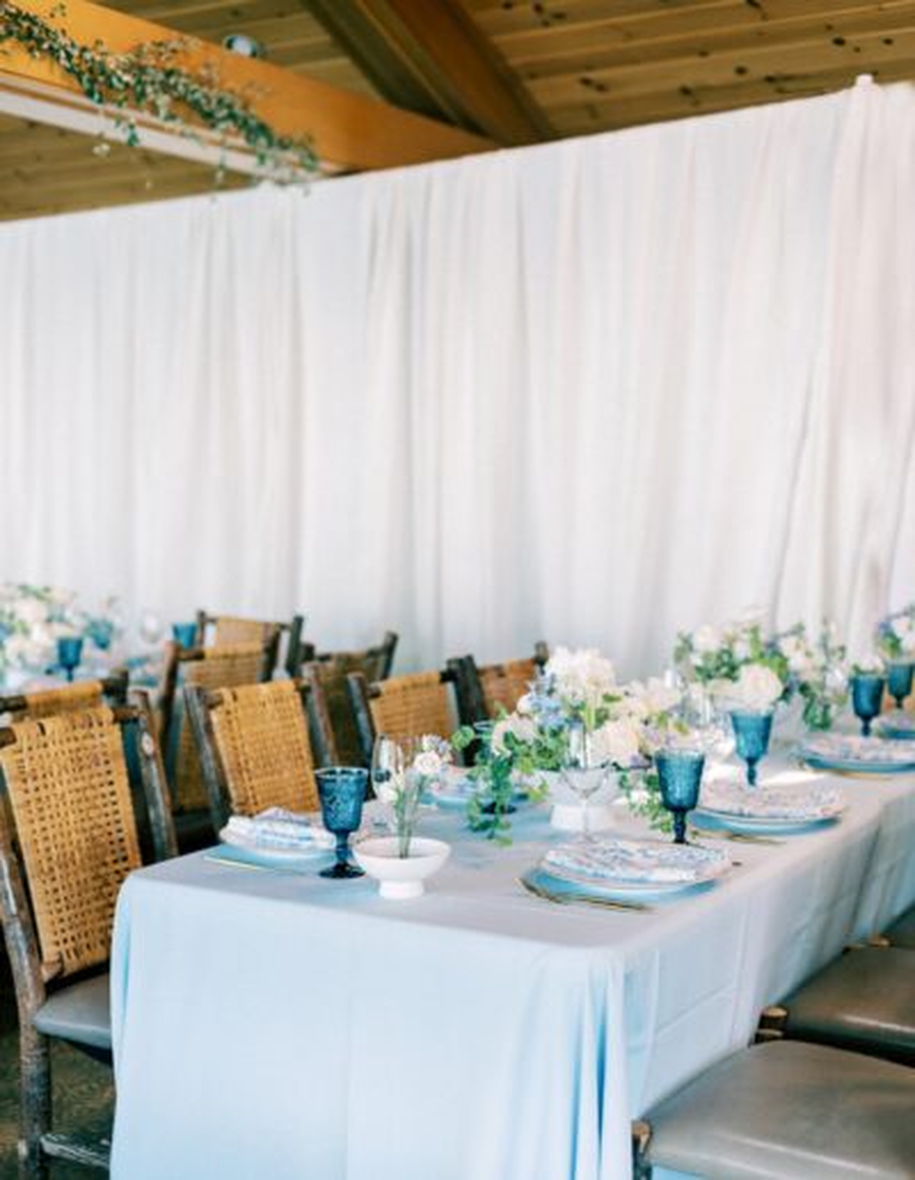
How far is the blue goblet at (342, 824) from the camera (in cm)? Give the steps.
Edges: (341, 766), (341, 878)
True size ~ 17.7 cm
Size in the image = 878 - 766 = 112 px
Focal length ~ 1610 px
Depth = focal length * true size / size in the image = 1610 * 17.7 / 112 = 254.4 cm
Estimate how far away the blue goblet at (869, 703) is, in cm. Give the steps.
Edges: (872, 671), (863, 735)
True size ~ 16.1 cm
Size in the image = sqrt((872 - 863)**2 + (735 - 671)**2) = 65 px
Depth = focal length * true size / size in the image = 1610 * 16.1 / 65 = 398.8 cm
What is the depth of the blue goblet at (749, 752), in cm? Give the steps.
Edges: (753, 710), (751, 786)
True size ~ 15.6 cm
Size in the image = sqrt((753 - 751)**2 + (786 - 710)**2) = 76 px
Depth = focal length * true size / size in the image = 1610 * 15.6 / 76 = 330.5 cm
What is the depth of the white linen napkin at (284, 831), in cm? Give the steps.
Edges: (220, 831), (334, 841)
True size ~ 19.2 cm
Size in the image = sqrt((334 - 220)**2 + (841 - 831)**2) = 114 px
Depth = focal length * true size / size in the image = 1610 * 19.2 / 114 = 271.2 cm
